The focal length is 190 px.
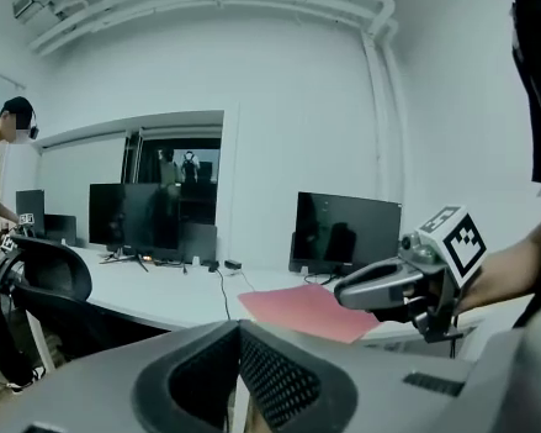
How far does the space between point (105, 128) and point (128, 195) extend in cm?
95.0

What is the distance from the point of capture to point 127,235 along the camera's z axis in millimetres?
842

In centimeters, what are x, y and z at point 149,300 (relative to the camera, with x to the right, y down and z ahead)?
(-41.7, 29.7, 52.7)

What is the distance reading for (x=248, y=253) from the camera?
3.803ft

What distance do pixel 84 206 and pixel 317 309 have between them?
1923 mm

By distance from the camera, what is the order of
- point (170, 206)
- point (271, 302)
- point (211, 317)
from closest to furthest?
point (211, 317) < point (271, 302) < point (170, 206)

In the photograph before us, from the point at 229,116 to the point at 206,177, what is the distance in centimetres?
48.2

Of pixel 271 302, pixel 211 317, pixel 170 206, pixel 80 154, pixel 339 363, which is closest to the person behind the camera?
pixel 339 363

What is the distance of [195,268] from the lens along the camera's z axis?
38.94 inches

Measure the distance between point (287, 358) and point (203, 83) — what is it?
5.192 ft

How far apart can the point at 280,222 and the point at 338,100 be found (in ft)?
3.28

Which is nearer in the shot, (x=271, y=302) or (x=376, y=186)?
(x=271, y=302)

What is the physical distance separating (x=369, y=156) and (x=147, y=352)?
1.52 metres

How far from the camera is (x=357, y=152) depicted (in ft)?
4.16

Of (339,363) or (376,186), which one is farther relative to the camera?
(376,186)

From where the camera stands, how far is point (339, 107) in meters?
1.27

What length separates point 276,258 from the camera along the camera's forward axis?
117.2 cm

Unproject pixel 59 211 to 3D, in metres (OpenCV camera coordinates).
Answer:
(-1.996, -0.091, 1.102)

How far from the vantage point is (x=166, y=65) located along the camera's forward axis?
1134 mm

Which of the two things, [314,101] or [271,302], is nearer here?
[271,302]

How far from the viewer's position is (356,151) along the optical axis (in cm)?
126.7

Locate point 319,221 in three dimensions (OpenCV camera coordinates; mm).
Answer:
(260, 25, 990)

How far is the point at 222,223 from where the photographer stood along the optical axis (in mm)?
1138
